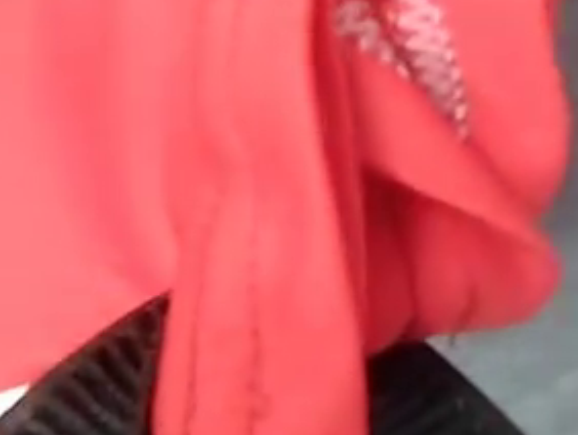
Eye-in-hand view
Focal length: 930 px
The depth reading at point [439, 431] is 10.5 cm.
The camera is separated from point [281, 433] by 10.3 cm.
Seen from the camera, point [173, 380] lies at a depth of 10.7 cm.
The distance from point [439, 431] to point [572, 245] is 9.8 cm.
